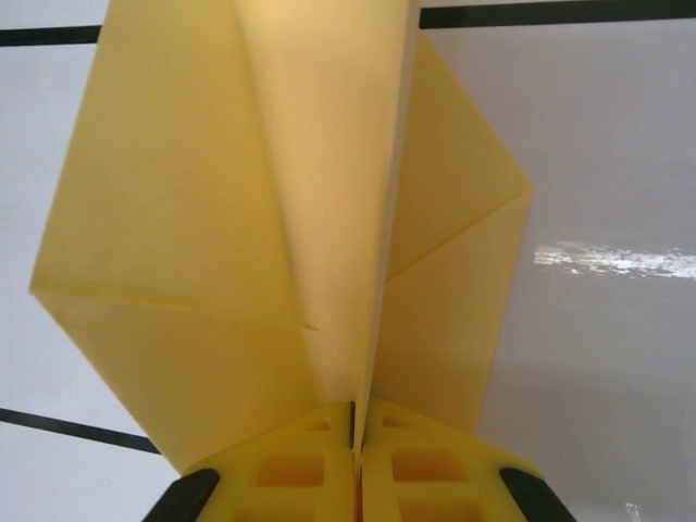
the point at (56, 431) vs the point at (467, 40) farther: the point at (56, 431)
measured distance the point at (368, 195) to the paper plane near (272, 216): 21 mm
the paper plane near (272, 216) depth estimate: 92 mm
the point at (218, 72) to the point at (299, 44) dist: 18 mm
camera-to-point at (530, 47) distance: 79 mm
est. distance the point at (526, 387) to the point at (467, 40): 69 mm
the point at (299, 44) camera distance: 85 mm
